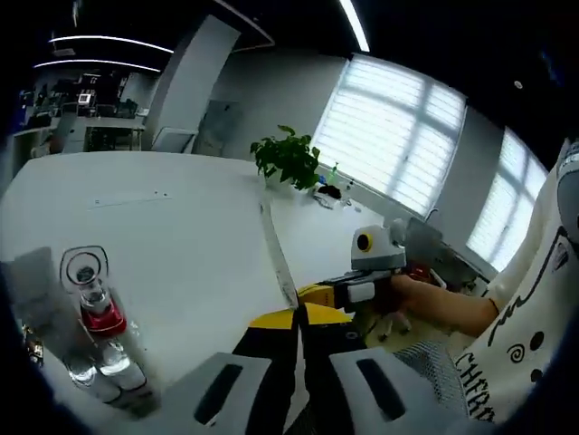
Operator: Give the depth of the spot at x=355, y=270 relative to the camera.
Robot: 11 inches
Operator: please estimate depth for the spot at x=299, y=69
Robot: 89 inches
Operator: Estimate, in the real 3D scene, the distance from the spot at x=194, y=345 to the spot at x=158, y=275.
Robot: 5 inches
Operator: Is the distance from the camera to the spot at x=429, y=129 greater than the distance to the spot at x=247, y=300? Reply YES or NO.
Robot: YES
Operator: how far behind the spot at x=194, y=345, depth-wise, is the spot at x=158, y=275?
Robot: 3 inches
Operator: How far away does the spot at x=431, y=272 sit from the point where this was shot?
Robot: 56 inches
